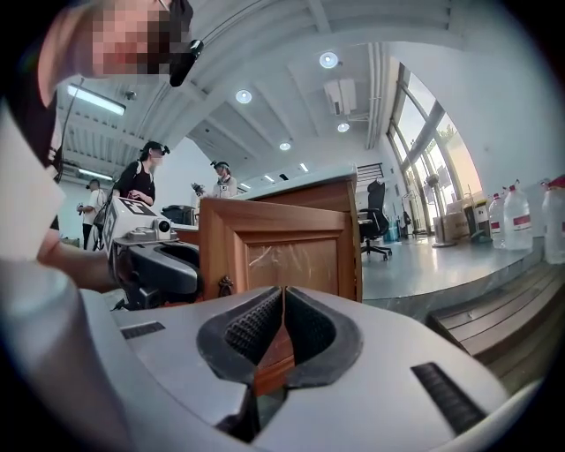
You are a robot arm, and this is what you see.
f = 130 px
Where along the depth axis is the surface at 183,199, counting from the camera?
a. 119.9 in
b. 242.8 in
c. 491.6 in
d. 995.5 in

a

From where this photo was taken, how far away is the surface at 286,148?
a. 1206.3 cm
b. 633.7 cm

b

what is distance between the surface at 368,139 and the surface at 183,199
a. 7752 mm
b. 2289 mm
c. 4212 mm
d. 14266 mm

a

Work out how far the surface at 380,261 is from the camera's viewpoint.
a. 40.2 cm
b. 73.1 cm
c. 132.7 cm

c

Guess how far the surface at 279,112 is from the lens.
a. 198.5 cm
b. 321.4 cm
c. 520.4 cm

c

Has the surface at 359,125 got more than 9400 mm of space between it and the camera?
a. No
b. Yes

a

